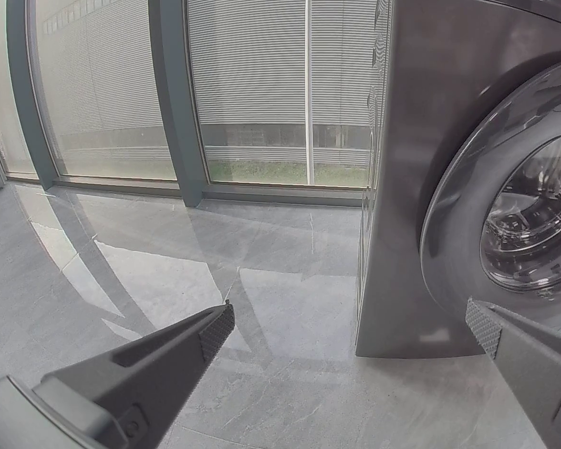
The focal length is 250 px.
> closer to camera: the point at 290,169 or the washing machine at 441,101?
The washing machine at 441,101.
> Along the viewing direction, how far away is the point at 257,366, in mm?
Approximately 617 millimetres.
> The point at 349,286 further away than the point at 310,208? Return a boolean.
False
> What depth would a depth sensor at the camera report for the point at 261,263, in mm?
Approximately 904 millimetres.
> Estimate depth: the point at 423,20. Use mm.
Approximately 154 millimetres.
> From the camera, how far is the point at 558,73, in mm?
Approximately 108 millimetres.
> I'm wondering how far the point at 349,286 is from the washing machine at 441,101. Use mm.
Approximately 663 millimetres.
